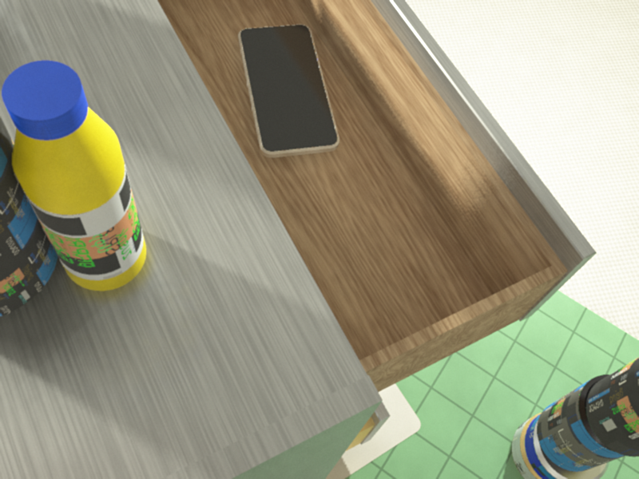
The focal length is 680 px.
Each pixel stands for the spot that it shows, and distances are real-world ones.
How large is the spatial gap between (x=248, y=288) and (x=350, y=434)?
4.65 inches

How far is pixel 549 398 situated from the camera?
0.83m

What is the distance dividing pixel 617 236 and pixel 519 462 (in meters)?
1.32

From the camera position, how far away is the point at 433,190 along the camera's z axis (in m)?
0.58

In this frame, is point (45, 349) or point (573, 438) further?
point (573, 438)

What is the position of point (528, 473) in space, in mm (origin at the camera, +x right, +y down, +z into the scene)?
(232, 260, 759)

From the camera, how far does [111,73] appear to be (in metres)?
0.46

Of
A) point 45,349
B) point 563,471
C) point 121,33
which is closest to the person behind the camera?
point 45,349

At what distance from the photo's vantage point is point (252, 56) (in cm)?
63.8

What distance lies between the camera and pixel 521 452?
0.76 m

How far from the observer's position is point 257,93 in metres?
0.62

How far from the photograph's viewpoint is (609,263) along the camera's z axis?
186.3 centimetres

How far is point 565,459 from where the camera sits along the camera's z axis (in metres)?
0.69

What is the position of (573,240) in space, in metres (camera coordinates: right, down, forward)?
(0.169, 0.001, 0.455)

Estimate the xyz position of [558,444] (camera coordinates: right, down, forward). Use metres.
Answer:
(0.240, 0.205, 0.686)

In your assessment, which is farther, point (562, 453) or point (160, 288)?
point (562, 453)

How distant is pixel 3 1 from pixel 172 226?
8.53 inches

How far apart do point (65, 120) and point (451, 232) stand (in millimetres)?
379

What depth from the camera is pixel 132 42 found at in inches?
18.55

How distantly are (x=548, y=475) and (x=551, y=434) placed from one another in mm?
60

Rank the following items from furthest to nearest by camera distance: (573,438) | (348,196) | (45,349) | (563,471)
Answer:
1. (563,471)
2. (573,438)
3. (348,196)
4. (45,349)

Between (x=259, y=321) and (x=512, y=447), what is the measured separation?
51.3 centimetres

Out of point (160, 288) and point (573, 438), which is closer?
point (160, 288)
